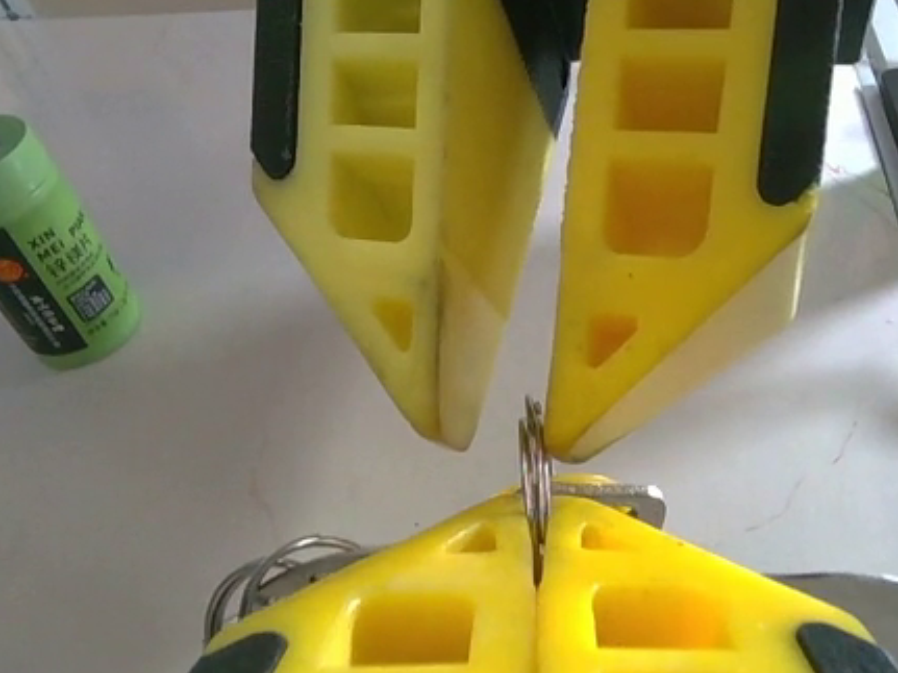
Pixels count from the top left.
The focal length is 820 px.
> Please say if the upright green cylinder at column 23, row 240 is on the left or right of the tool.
Left.
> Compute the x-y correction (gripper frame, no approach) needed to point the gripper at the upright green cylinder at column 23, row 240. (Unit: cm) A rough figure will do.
Go 21 centimetres to the left and 7 centimetres down.
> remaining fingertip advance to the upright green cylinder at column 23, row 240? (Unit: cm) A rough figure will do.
Around 22 centimetres to go.
